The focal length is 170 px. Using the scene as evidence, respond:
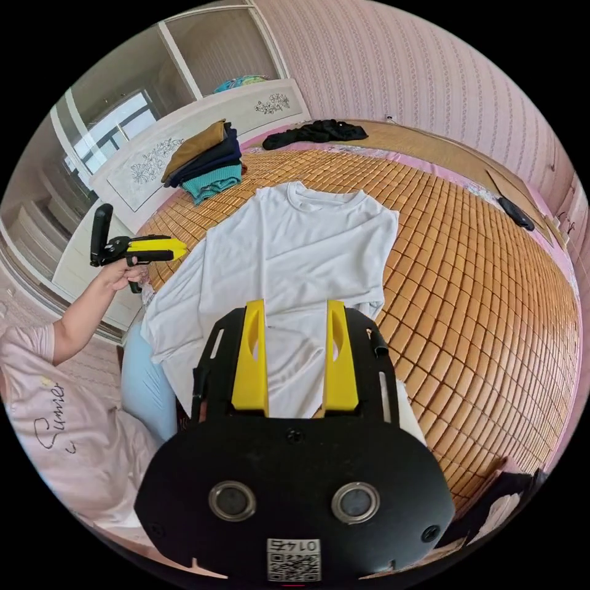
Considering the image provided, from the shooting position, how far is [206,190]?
1.728 ft

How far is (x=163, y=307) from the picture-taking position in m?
0.324

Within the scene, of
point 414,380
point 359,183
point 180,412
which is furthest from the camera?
point 180,412

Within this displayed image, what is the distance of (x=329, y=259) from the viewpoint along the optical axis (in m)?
0.273

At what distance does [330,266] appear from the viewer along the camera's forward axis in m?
0.262

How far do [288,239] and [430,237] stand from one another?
0.275 metres

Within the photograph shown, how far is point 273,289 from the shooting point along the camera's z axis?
0.262 meters

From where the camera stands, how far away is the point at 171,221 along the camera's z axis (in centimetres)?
56.0

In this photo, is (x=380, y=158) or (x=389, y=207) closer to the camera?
(x=389, y=207)

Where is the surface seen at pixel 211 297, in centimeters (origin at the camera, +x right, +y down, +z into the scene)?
(-15.7, -0.5, 29.4)

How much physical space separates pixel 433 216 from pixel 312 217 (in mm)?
267

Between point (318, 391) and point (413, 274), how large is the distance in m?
0.219

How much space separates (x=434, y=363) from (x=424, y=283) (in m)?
0.120

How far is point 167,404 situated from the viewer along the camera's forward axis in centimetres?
36.5

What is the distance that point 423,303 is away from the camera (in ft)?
0.681

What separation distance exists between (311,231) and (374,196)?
0.604 feet

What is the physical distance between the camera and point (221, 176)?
0.488 meters

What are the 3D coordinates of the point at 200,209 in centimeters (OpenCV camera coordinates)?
(-35.1, -33.1, 51.9)

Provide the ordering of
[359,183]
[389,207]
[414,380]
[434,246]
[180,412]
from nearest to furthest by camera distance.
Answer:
[414,380] < [434,246] < [389,207] < [359,183] < [180,412]

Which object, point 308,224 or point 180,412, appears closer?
point 308,224

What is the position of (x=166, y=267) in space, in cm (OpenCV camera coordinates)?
(-36.5, -9.3, 40.0)

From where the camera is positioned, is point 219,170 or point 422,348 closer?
point 422,348

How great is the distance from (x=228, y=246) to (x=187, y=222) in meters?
0.311
